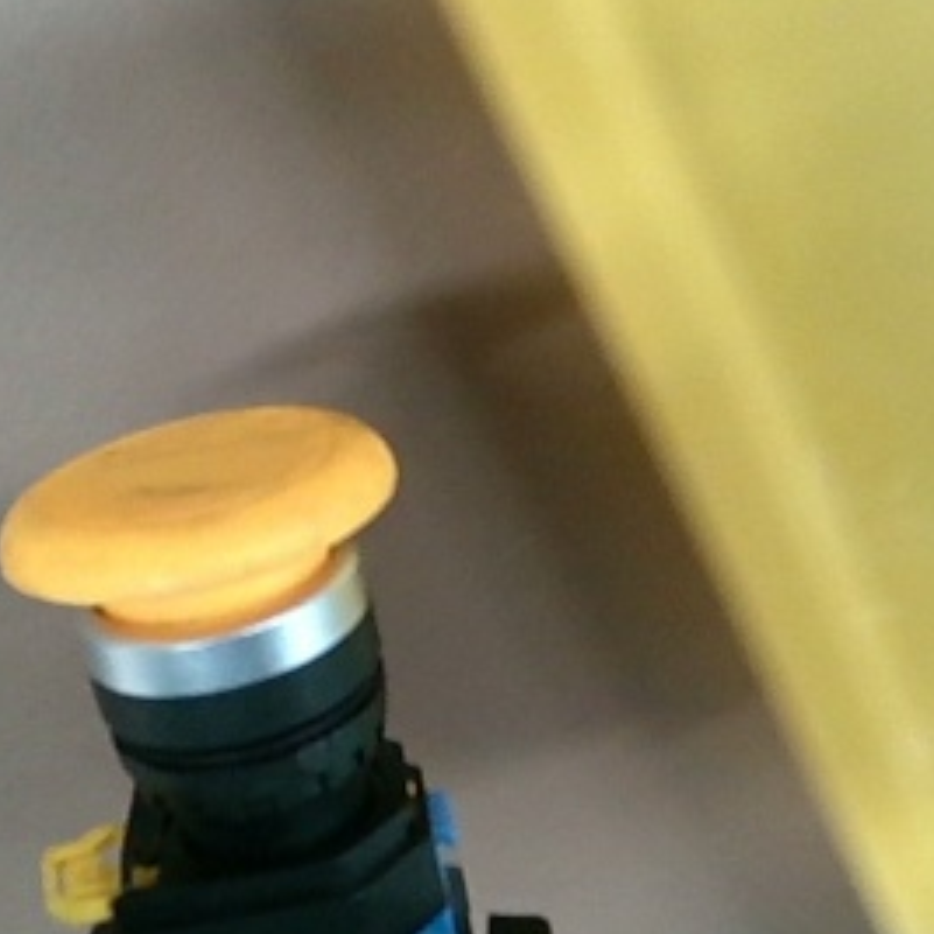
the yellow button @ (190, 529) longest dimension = 3.8 centimeters
